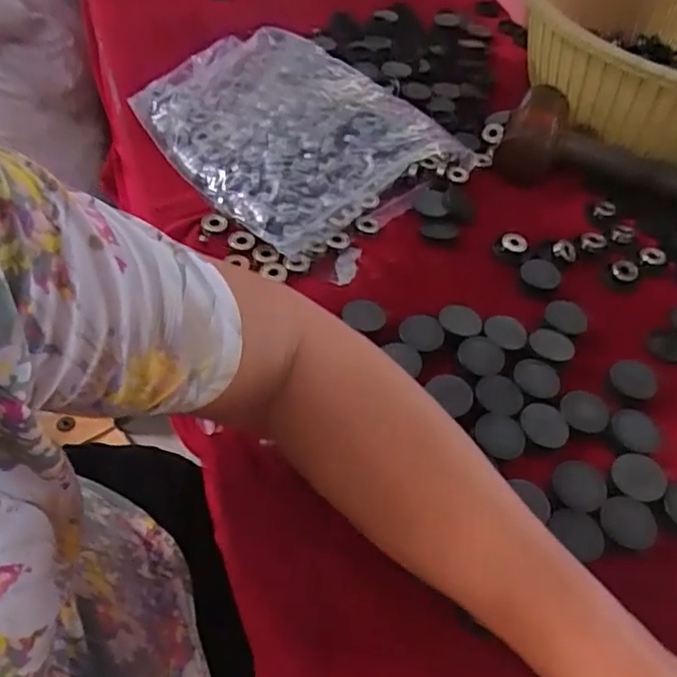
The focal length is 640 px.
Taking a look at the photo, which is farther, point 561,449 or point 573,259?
point 573,259

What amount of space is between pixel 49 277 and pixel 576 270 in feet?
1.435

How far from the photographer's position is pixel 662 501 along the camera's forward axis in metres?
0.397

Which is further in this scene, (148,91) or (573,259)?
(148,91)

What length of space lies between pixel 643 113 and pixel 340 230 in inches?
11.42

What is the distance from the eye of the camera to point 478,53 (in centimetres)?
75.2

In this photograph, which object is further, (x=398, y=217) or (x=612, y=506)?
(x=398, y=217)

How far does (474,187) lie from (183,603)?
0.441 metres

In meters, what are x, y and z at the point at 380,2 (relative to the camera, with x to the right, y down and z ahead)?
(0.055, -0.439, 0.830)

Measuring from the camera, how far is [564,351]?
18.17 inches

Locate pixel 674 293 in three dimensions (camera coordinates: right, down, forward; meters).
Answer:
(0.279, -0.037, 0.529)

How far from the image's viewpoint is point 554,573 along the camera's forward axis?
0.832ft

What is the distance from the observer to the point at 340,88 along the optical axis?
0.638 metres

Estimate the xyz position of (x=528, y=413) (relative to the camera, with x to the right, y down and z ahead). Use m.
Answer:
(0.128, 0.050, 0.428)

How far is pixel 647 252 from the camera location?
0.552 m

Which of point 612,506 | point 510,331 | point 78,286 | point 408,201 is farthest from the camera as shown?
point 408,201

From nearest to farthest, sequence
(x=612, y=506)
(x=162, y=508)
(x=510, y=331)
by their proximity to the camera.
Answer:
(x=612, y=506) < (x=510, y=331) < (x=162, y=508)

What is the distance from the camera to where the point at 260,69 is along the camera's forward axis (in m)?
0.658

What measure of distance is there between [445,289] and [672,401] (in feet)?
0.593

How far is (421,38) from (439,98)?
159 mm

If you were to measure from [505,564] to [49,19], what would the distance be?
35.74 inches

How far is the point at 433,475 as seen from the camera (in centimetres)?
28.6

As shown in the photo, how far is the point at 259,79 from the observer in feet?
2.109
